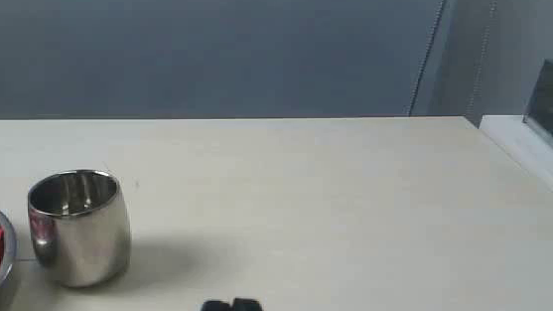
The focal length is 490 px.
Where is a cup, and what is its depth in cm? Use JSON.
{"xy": [79, 230], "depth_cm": 34.5}
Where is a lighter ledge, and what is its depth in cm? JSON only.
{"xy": [523, 144], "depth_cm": 60.6}
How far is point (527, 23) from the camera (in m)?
0.768
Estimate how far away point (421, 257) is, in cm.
43.0
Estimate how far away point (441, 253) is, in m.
0.436
